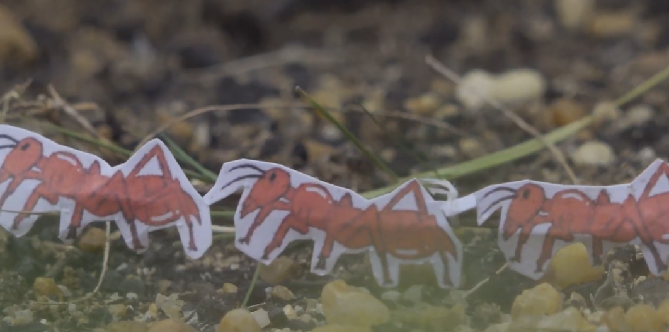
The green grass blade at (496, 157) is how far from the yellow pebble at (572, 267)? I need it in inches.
1.7 in

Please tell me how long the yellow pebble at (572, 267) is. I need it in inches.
0.4 in

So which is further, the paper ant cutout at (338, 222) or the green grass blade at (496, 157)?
the green grass blade

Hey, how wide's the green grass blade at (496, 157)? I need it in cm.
0.3 cm

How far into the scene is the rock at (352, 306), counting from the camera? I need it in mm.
203 mm

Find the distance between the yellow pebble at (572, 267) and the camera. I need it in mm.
217 mm

